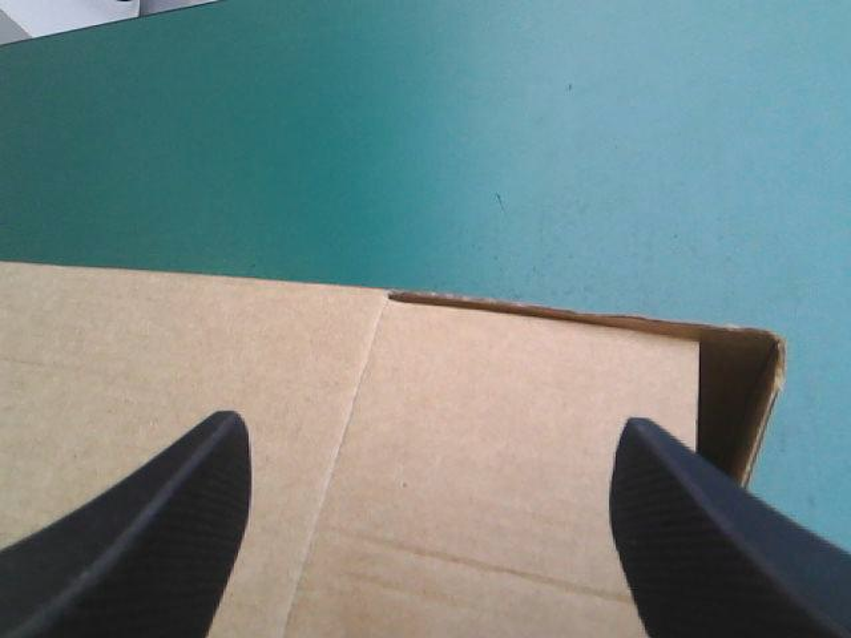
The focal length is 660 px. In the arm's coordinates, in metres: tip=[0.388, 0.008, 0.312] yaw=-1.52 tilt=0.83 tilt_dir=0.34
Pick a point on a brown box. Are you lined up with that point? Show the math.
Brown box: pixel (435, 432)
Spot straight below the gripper: (481, 492)
Gap right in the picture: about -0.012 m
Gap up in the picture: about 0.016 m
Picture right, in the arm's axes = (cos(yaw), sin(yaw)) = (cos(-1.52), sin(-1.52)) = (0.051, -0.999)
Picture up, in the arm's axes = (-sin(yaw), cos(yaw)) = (0.999, 0.051)
Move = gap right * picture right + gap up * picture up = -0.012 * (0.051, -0.999) + 0.016 * (0.999, 0.051) = (0.015, 0.013) m
New position = tip + move = (0.388, 0.008) + (0.015, 0.013) = (0.403, 0.021) m
Length of the move = sqrt(0.015^2 + 0.013^2) = 0.01985 m
Lined up (within 0.02 m)? 0.01985 < 0.02, so yes
